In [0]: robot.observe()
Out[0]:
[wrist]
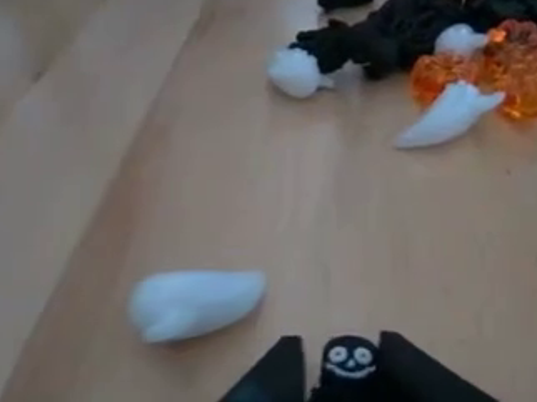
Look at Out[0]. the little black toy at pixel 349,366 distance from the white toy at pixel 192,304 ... 3.8cm
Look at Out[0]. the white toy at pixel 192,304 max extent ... 2.8cm
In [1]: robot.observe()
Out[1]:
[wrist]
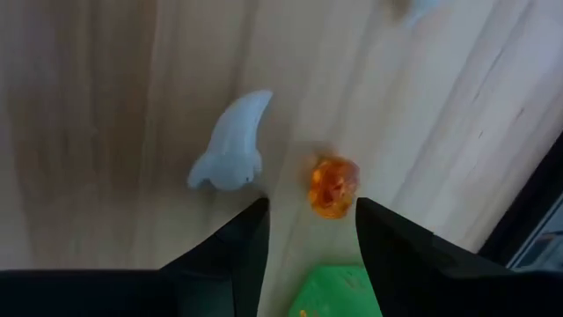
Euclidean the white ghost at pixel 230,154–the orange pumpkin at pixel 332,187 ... 4.4cm
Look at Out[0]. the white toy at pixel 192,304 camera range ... 11.4cm
